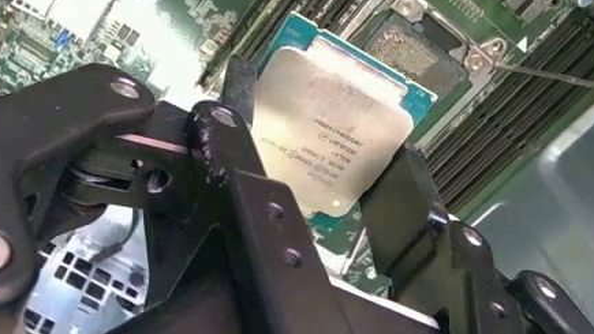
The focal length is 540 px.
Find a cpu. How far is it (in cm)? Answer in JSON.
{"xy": [327, 139], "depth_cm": 14.4}
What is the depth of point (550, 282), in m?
0.116
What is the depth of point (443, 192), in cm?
30.8
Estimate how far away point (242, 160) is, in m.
0.099
